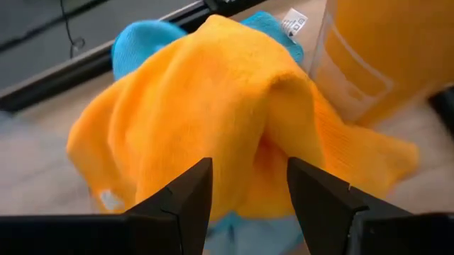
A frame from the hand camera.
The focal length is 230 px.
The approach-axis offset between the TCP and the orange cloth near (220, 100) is 0.032 m.
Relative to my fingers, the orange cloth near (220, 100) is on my left.
